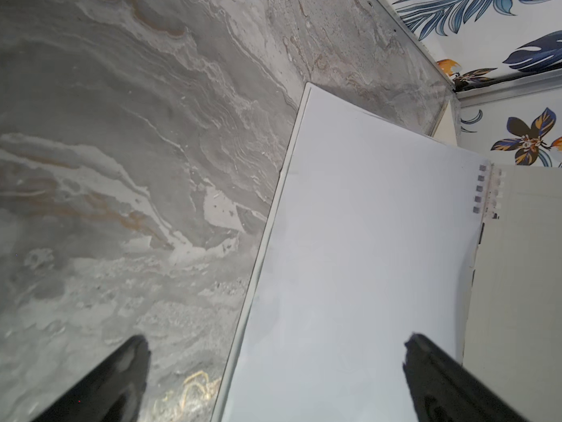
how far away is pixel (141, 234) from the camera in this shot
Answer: 5.4 inches
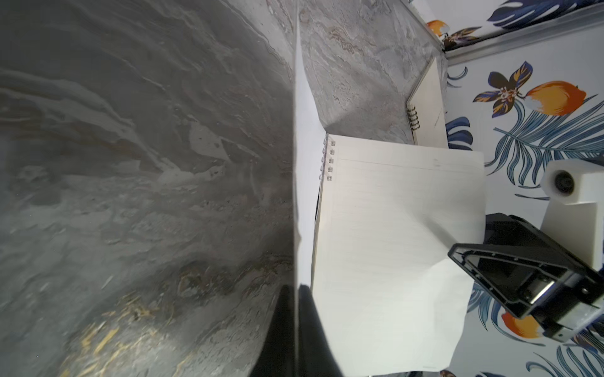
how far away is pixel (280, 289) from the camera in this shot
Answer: 8.6 inches
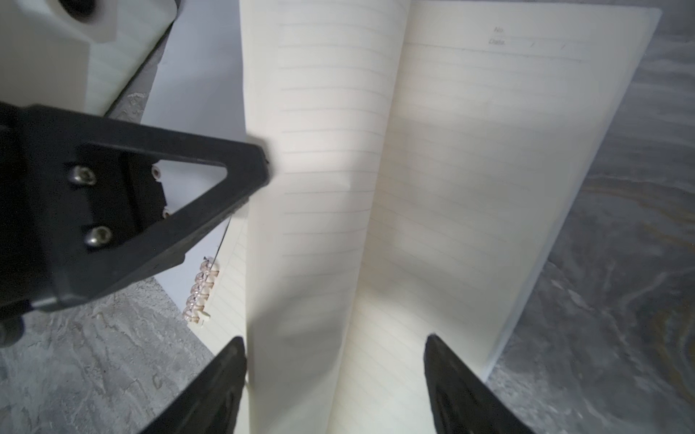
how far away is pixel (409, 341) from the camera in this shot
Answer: 5.2 inches
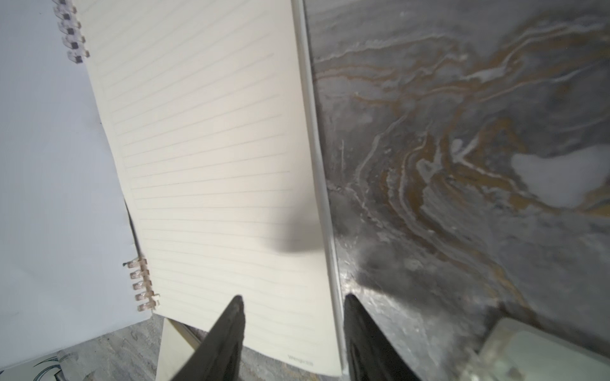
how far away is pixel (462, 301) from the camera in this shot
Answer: 3.4 inches
